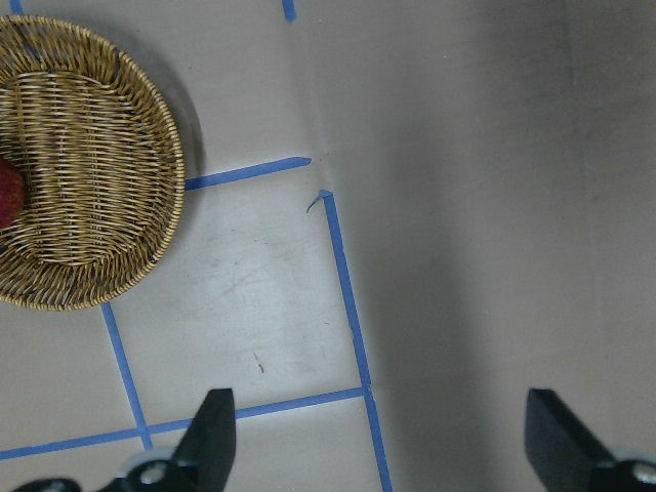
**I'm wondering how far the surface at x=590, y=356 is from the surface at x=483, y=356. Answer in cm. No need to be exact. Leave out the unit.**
11

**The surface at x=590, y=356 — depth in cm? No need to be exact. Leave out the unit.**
48

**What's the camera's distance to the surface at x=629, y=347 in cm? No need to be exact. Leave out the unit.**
47

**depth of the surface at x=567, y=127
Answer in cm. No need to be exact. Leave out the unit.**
43

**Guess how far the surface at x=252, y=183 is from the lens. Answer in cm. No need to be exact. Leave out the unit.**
44

